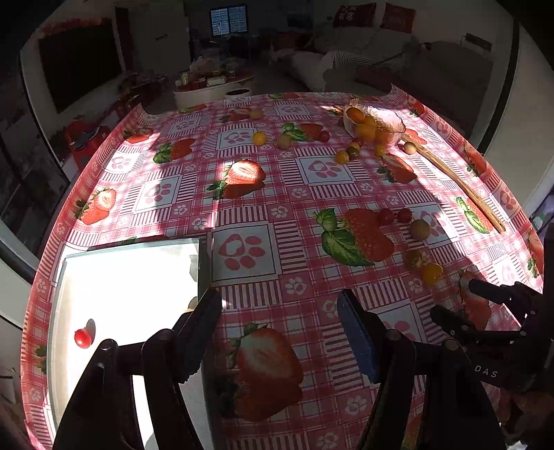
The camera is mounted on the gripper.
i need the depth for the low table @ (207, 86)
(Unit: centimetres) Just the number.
129.5
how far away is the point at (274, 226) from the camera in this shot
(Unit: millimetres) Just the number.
238
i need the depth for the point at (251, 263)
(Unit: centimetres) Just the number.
21.1
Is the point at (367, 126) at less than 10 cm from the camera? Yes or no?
No
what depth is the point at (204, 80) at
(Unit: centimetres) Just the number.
129.6
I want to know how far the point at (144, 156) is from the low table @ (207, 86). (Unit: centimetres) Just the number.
141.3
